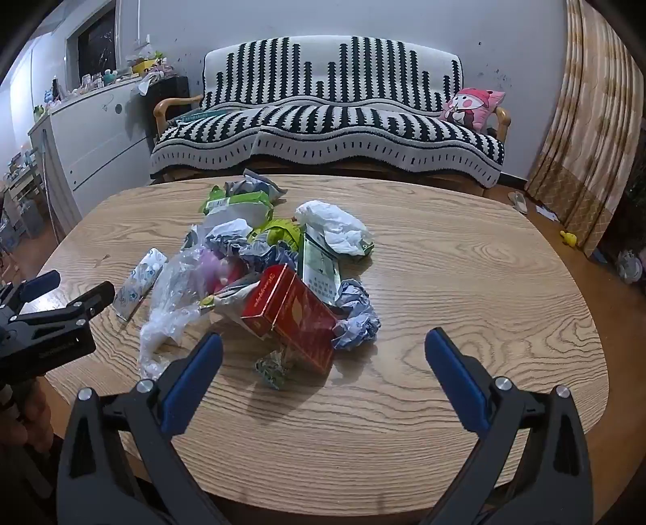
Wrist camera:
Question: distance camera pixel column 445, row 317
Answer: 25.3 centimeters

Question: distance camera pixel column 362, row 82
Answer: 108.9 centimeters

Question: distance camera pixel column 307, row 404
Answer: 19.1 centimeters

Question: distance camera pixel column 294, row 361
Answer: 19.6 centimeters

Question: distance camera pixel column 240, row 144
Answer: 86.6 centimeters

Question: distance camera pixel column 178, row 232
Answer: 36.5 centimeters

